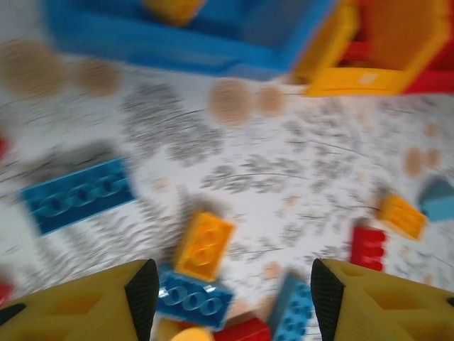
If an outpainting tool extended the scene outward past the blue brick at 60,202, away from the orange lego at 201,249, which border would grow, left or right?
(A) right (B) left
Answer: B
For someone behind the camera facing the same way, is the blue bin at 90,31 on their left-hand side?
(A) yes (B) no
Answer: A
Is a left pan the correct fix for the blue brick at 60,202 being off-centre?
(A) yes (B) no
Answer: A
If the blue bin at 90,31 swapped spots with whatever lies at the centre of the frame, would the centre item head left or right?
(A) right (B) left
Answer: B
